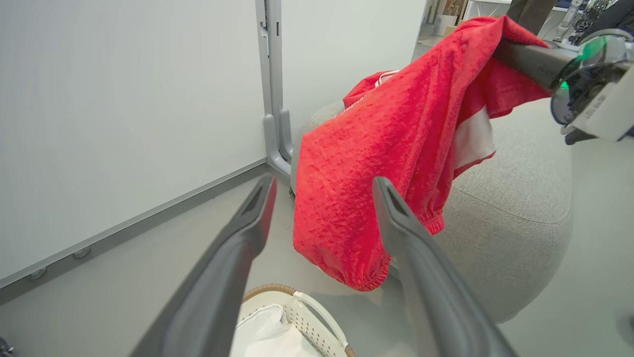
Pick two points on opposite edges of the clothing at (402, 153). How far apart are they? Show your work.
Real size ≈ 29.1 cm
Endpoints: (298, 252), (530, 33)
Size in pixels = sqrt((530 - 298)^2 + (252 - 33)^2) = 319 px
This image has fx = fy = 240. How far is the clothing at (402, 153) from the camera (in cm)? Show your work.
Depth = focal length * real size / size in pixels = 240 * 29.1 / 319 = 21.9 cm
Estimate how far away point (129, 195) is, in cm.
57.6
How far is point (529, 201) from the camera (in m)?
0.351
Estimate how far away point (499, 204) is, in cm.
35.9
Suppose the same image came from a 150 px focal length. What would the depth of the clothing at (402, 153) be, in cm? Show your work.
Depth = focal length * real size / size in pixels = 150 * 29.1 / 319 = 13.7 cm
